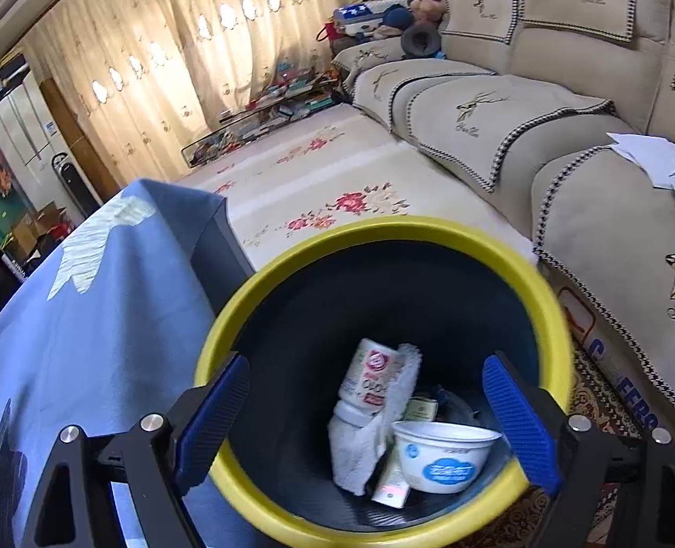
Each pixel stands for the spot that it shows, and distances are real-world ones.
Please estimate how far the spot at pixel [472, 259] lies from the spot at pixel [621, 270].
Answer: 45.7 cm
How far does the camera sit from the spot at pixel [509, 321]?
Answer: 19.5 cm
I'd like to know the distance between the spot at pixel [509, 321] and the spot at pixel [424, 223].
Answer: 9.6 cm
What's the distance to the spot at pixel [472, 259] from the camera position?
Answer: 21.6 cm
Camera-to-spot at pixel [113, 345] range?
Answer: 19.0 cm
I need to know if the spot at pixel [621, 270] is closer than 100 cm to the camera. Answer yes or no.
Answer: yes
